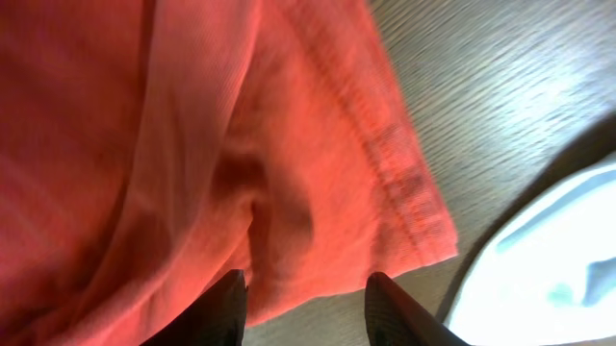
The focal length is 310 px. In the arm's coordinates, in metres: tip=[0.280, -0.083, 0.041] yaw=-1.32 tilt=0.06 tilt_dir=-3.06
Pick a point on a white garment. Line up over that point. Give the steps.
White garment: pixel (535, 299)
Spot straight below the gripper: (306, 201)
Offset right in the picture ~ 0.119 m
Offset up in the picture ~ -0.058 m
Picture right, in the arm's axes = (cos(yaw), sin(yaw)) = (cos(-1.32), sin(-1.32)) = (0.248, -0.969)
Picture up, in the arm's axes = (-sin(yaw), cos(yaw)) = (0.969, 0.248)
Move = offset right * picture right + offset up * picture up = 0.119 * (0.248, -0.969) + (-0.058) * (0.969, 0.248) = (-0.027, -0.130) m
Goal = tip + move = (0.280, -0.083) + (-0.027, -0.130) = (0.253, -0.213) m
Distance to move = sqrt((-0.027)**2 + (-0.130)**2) = 0.133 m
Already lined up (within 0.02 m)? 0.133 >= 0.02, so no
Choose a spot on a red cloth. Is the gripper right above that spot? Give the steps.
Red cloth: pixel (210, 154)
Spot straight below the gripper: (306, 201)
Offset right in the picture ~ -0.040 m
Offset up in the picture ~ 0.021 m
Picture right, in the arm's axes = (cos(yaw), sin(yaw)) = (cos(-1.32), sin(-1.32)) = (0.248, -0.969)
Picture up, in the arm's axes = (-sin(yaw), cos(yaw)) = (0.969, 0.248)
Move = offset right * picture right + offset up * picture up = -0.040 * (0.248, -0.969) + 0.021 * (0.969, 0.248) = (0.010, 0.044) m
Goal = tip + move = (0.280, -0.083) + (0.010, 0.044) = (0.290, -0.039) m
Distance to move = sqrt(0.010**2 + 0.044**2) = 0.045 m
Lined up (within 0.02 m)? 0.045 >= 0.02, so no
